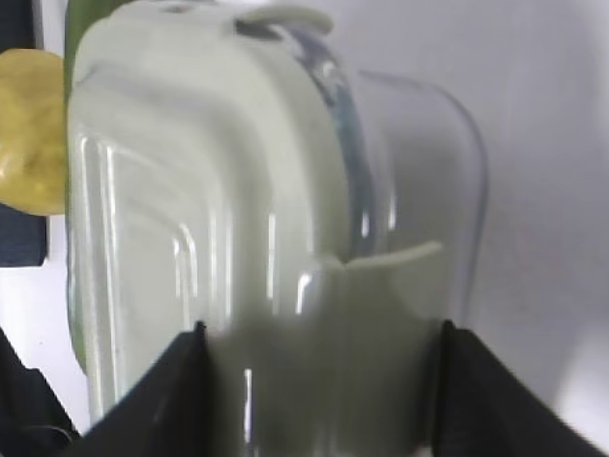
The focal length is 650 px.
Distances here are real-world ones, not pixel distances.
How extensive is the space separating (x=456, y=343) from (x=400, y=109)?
6.0 centimetres

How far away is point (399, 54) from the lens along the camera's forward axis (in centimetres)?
15.7

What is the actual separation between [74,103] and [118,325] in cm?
5.2

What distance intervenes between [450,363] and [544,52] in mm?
65

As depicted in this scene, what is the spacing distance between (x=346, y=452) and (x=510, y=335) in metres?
0.058

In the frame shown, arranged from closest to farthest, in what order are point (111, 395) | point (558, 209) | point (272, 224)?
point (272, 224)
point (558, 209)
point (111, 395)

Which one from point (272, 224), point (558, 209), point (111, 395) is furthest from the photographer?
point (111, 395)

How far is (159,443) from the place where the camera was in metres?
0.082

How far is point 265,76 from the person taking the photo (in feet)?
0.327

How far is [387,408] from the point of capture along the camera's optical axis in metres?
0.104

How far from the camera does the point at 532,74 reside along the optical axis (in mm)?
129

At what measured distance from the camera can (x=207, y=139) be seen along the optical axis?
0.105 metres

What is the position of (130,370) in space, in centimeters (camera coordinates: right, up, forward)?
(-4.1, -3.3, 15.5)

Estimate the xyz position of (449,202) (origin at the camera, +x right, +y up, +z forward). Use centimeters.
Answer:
(3.1, 0.6, 13.8)

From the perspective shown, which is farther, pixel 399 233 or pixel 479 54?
pixel 479 54

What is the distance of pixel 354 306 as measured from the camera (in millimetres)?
96

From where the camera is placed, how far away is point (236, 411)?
0.355ft

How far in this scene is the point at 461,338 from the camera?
10.9 centimetres

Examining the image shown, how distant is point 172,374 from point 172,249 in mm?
33

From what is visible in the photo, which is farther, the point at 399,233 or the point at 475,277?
the point at 475,277

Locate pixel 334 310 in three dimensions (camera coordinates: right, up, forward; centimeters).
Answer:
(0.4, -1.2, 9.6)

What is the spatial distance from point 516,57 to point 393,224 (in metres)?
0.051

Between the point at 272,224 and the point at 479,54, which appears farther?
the point at 479,54
